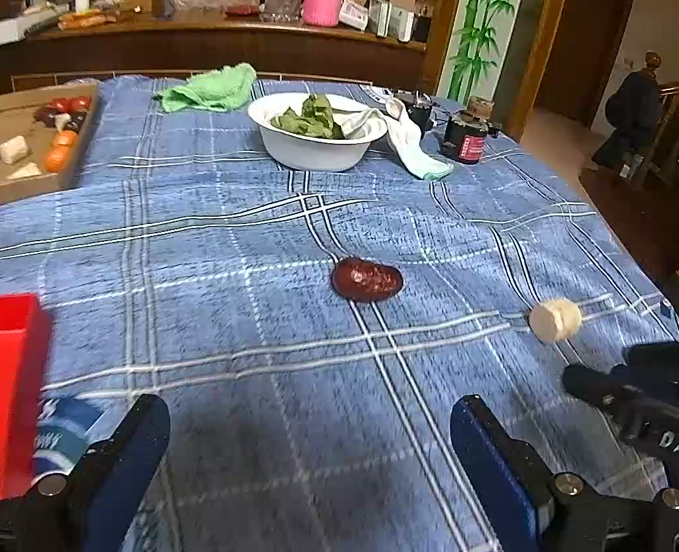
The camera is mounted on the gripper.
depth order the dark red date @ (x=367, y=279) vs the point at (x=6, y=461) - farther: the dark red date @ (x=367, y=279)
viewer distance to the green cloth @ (x=213, y=90): 20.7 in
the green cloth @ (x=213, y=90) ↔ the dark red date @ (x=367, y=279) distance: 16.3 in
camera distance difference the point at (x=605, y=28) vs the point at (x=191, y=83): 104.9 in
the point at (x=167, y=450) depth from viewpoint: 7.3 in
range to the point at (x=356, y=97): 24.5 in
front-most of the point at (x=111, y=181), the point at (x=155, y=246): the point at (x=155, y=246)
line length the point at (x=191, y=83) to the point at (x=167, y=450): 20.5 in
